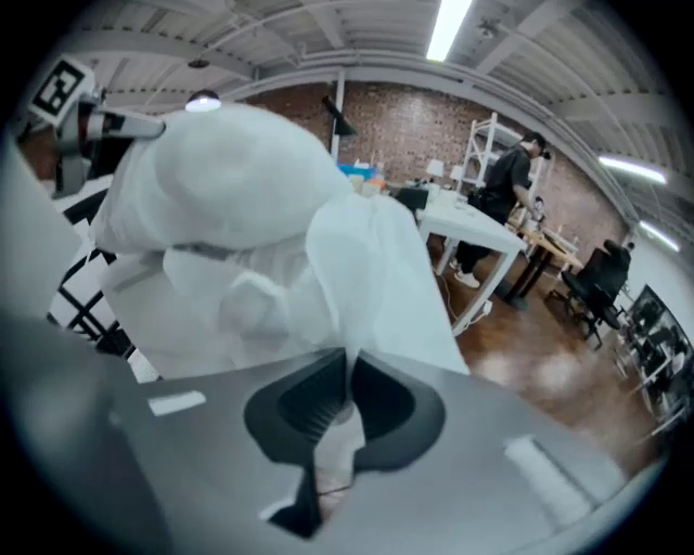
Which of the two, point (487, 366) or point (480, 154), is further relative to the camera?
point (480, 154)

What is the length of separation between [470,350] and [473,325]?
0.837 ft

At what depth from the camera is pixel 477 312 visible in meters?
1.216

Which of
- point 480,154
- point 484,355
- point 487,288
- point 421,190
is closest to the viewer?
point 421,190

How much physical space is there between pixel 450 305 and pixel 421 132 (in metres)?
2.549

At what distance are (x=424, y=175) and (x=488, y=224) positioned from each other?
2.122 metres

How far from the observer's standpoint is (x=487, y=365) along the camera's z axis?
0.846 metres

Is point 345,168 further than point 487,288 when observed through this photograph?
Yes

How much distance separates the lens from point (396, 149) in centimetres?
220.2

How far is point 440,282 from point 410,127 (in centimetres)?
238.4

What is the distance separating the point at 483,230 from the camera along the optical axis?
0.612 metres

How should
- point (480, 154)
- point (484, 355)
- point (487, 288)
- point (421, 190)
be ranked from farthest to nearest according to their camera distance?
point (480, 154), point (484, 355), point (487, 288), point (421, 190)

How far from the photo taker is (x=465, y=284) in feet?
4.928

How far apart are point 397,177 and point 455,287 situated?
6.533 feet

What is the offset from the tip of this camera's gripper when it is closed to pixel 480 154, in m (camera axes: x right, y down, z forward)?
(1.854, -1.670, 1.510)

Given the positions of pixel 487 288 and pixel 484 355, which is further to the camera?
pixel 484 355

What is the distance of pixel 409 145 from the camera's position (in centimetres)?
212.6

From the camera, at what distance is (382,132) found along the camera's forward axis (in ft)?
6.921

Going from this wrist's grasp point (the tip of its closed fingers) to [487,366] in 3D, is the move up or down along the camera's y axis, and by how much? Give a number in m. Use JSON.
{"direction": "down", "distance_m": 0.630}

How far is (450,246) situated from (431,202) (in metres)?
0.732

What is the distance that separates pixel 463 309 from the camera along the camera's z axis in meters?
1.234

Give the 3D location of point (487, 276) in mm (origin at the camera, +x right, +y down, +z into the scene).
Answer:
(1697, 87, 1648)

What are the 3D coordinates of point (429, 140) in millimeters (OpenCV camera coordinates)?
(1267, -2026, 1998)

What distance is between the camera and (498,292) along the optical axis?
4.805 ft

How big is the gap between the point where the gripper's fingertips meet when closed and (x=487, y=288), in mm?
1029

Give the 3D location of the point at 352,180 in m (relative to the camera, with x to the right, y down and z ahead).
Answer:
(0.021, -0.466, 0.788)
